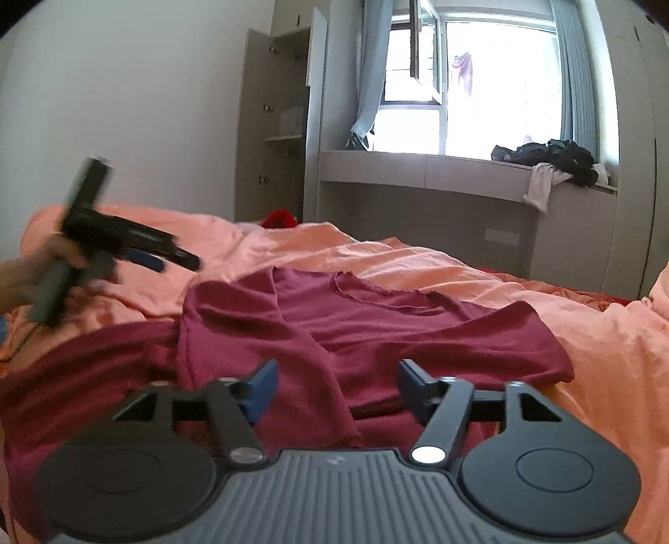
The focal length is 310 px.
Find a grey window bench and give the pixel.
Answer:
(460,176)

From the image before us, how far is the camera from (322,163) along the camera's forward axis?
195.1cm

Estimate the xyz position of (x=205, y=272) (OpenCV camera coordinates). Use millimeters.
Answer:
(-270, -46, 587)

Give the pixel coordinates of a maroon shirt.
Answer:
(376, 331)

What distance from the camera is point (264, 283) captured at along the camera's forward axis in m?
0.48

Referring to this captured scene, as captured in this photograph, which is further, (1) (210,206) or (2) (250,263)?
(1) (210,206)

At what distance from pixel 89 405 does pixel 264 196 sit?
2361mm

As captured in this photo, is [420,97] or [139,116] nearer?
[139,116]

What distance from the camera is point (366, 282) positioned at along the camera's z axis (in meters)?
0.50

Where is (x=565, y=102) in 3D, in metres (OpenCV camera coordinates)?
(1.569, -1.338, 1.423)

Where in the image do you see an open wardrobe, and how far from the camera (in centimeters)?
(275, 125), 219.9 centimeters

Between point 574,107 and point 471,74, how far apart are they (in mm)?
1039

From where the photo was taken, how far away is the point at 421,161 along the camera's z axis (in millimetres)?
1648

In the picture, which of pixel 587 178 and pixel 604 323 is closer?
pixel 604 323

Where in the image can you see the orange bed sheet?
(460, 272)

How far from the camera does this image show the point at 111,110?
3.695ft

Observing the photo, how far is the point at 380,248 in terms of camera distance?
758 millimetres

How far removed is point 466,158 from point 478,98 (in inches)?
46.71

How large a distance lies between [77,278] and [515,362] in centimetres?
42.0

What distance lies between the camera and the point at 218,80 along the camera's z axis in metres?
1.65

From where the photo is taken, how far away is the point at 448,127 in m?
2.13
